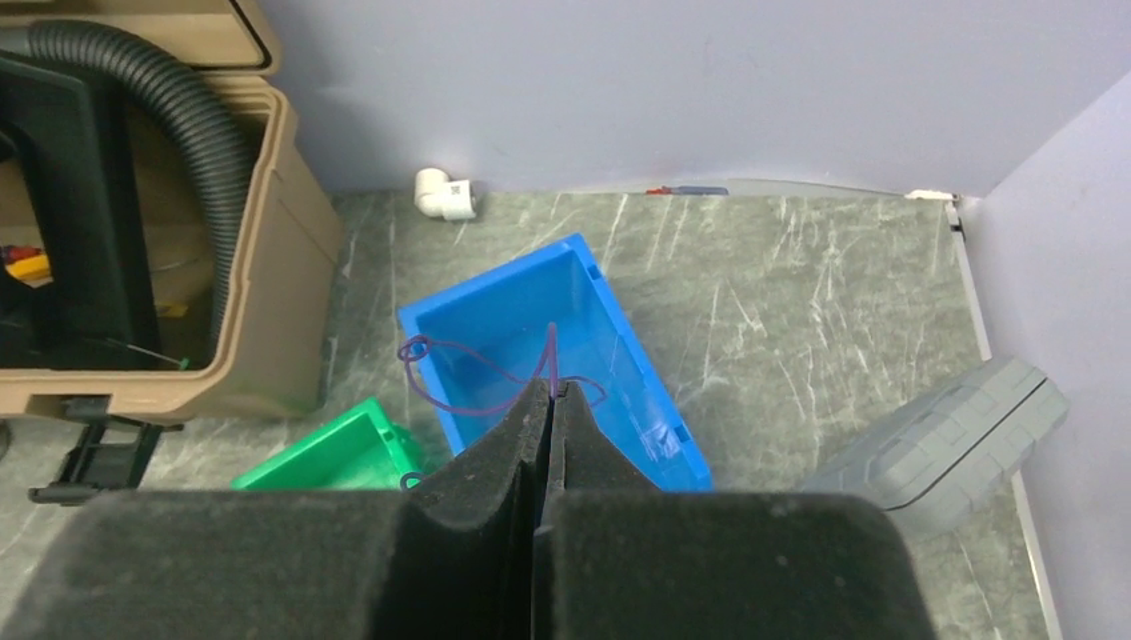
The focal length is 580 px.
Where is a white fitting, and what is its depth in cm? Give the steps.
Pixel: (446, 199)
Edges: (415, 194), (474, 194)
Apparent size = 474 - 415 = 59 px
Real size ~ 5.9 cm
Depth = focal length * real size / apparent size = 580 * 5.9 / 59 = 58.0 cm
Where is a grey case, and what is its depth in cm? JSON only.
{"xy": [928, 463], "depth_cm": 30.0}
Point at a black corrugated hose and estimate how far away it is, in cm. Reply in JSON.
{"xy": [80, 43], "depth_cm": 36.9}
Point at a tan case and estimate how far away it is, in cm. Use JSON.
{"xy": [256, 380], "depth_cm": 40.8}
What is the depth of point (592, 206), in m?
0.591
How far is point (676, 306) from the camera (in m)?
0.550
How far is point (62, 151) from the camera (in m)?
0.385
